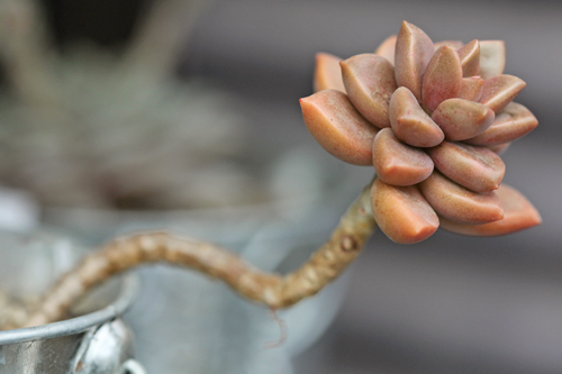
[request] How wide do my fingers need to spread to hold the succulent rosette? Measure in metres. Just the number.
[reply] 0.056
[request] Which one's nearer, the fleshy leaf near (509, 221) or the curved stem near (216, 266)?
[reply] fleshy leaf
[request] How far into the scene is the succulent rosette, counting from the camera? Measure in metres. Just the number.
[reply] 0.147
